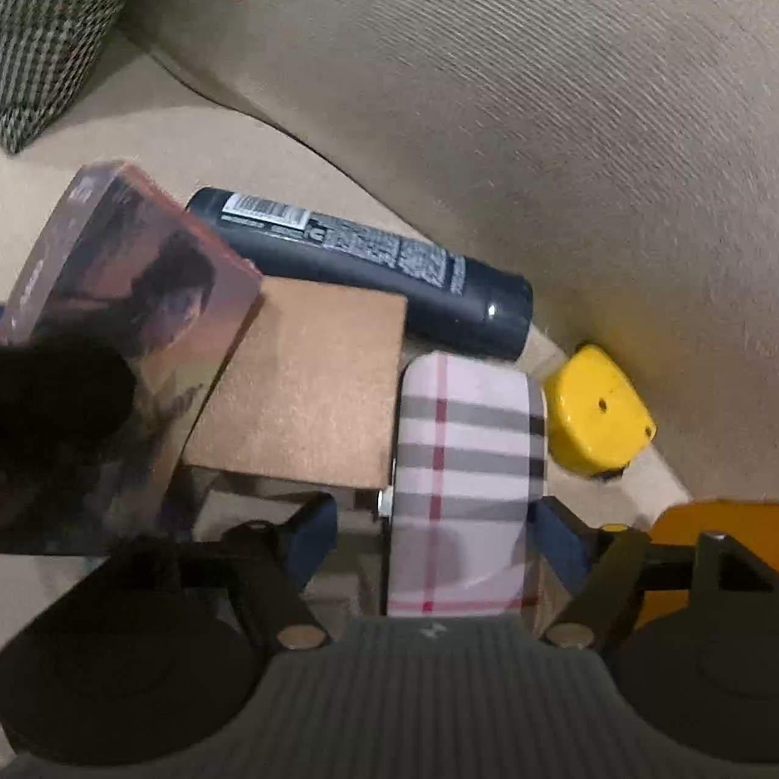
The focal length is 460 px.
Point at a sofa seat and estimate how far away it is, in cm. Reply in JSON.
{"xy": [109, 149], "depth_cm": 15.1}
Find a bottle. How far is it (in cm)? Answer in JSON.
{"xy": [372, 272], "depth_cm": 14.3}
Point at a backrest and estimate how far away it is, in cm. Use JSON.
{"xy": [629, 167], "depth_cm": 10.8}
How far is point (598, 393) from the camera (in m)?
0.160
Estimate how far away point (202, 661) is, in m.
0.047
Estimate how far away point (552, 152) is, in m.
0.117
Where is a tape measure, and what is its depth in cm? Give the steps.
Pixel: (598, 412)
Edge pixels: (551, 374), (630, 463)
Size in the image = sqrt((630 - 551)^2 + (463 - 374)^2) = 119 px
Actual size: about 4.4 cm
Depth = focal length * actual size / size in the image = 460 * 4.4 / 119 = 17.0 cm
